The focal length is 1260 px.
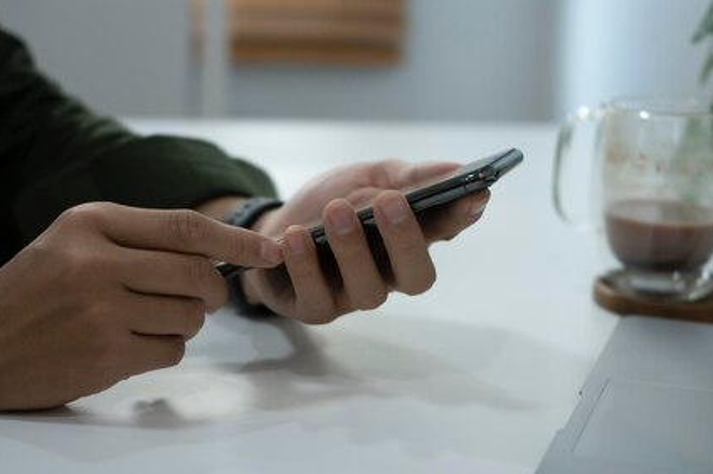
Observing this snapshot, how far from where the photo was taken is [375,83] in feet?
10.8

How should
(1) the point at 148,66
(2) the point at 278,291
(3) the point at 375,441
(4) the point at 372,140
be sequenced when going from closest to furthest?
(3) the point at 375,441, (2) the point at 278,291, (4) the point at 372,140, (1) the point at 148,66

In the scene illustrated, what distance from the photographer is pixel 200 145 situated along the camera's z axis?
956 millimetres

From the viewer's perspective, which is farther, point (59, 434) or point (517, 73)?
point (517, 73)

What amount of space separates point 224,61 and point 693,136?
214cm

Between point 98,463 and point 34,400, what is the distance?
0.07 metres

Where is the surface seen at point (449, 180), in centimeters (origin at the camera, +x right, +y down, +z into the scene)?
(5, -3, 67)

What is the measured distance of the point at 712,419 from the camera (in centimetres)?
63

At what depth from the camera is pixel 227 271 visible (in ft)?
2.22

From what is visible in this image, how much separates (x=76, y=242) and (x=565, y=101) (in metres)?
2.24

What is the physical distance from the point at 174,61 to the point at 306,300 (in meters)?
2.08

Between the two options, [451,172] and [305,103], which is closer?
[451,172]

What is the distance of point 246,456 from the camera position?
59cm

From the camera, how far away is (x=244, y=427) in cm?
62

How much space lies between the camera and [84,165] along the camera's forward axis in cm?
96

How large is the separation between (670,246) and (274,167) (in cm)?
50

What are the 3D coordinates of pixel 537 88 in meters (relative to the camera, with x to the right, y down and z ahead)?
(0.46, -0.38, 3.22)

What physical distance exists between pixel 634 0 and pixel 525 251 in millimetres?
1260

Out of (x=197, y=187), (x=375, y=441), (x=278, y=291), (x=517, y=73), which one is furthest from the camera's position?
(x=517, y=73)

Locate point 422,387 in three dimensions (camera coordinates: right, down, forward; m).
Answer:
(0.04, 0.08, 0.69)

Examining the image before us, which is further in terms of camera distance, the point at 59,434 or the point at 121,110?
the point at 121,110

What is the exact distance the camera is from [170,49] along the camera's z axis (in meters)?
2.72

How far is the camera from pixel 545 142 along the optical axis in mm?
1442
